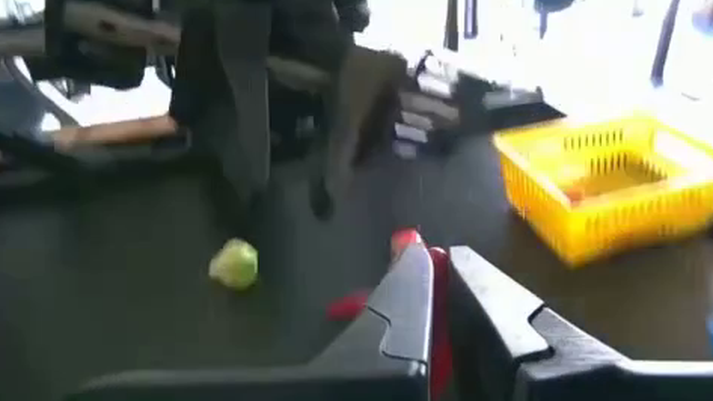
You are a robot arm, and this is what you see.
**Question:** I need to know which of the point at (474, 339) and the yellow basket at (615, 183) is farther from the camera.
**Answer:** Probably the yellow basket at (615, 183).

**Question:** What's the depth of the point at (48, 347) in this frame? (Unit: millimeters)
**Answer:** The point at (48, 347) sits about 320 millimeters away.

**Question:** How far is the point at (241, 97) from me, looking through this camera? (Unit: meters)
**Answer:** 0.180 meters.

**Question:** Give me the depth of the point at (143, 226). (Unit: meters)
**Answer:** Somewhere near 0.427 meters.

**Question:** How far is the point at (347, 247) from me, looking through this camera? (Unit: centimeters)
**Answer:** Depth: 37.6 centimeters.

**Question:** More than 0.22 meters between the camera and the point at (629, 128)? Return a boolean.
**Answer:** True

